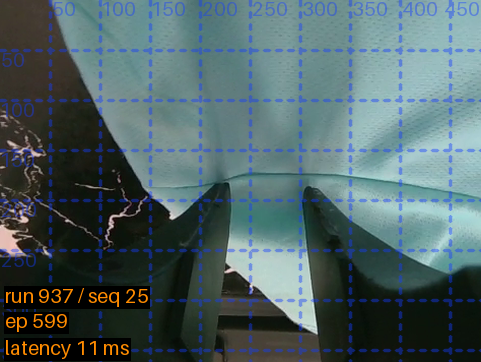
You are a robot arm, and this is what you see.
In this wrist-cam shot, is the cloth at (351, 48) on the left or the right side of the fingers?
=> right
